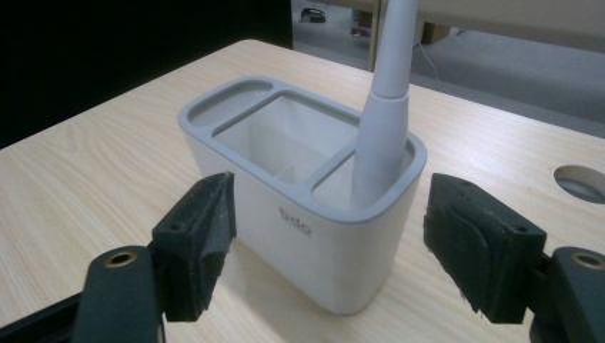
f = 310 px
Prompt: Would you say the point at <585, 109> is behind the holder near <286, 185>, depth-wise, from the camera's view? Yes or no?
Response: Yes

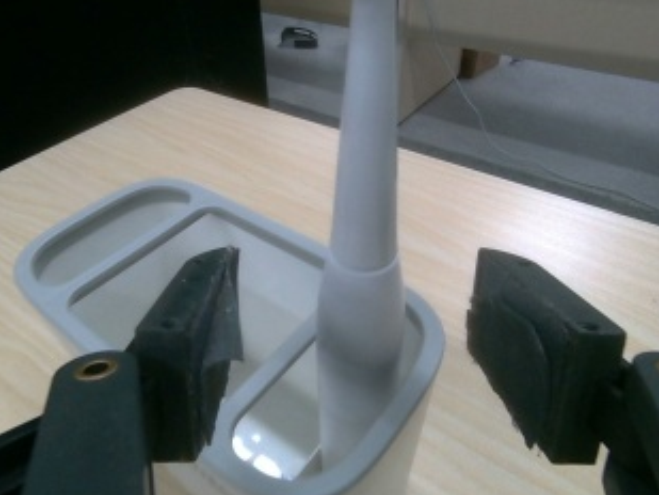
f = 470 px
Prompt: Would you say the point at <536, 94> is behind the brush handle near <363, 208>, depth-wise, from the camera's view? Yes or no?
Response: Yes

